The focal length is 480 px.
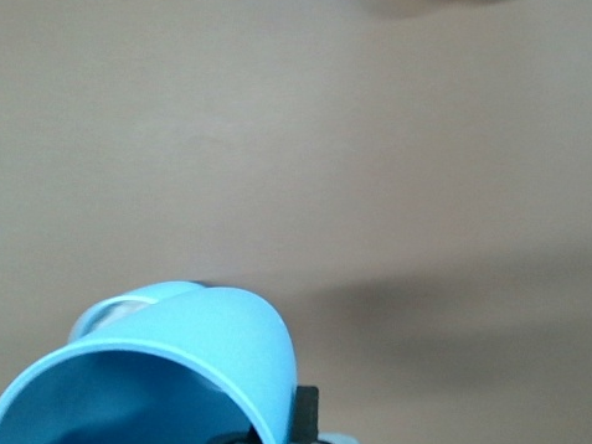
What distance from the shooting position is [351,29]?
363 millimetres

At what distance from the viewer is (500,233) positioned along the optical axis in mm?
364

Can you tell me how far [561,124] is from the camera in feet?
1.159

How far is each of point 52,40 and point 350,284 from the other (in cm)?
30.0

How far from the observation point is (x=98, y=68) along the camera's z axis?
385mm

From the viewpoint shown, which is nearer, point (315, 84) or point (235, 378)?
point (235, 378)

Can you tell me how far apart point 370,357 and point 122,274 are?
21.2 cm

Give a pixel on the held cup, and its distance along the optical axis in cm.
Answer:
[148, 408], 18.5 cm

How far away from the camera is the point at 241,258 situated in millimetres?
386

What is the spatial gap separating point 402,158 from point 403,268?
3.39 inches

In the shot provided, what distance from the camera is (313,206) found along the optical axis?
377mm

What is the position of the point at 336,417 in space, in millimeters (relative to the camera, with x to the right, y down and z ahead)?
(34, 162, 389)

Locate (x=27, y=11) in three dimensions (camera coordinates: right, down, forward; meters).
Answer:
(-0.206, -0.162, 0.387)

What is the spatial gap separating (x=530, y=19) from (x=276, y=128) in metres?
0.206

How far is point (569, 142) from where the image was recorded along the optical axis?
35.4 cm

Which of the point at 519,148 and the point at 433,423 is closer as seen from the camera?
the point at 519,148

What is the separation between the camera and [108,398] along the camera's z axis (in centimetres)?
17.0

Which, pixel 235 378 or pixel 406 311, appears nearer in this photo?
pixel 235 378
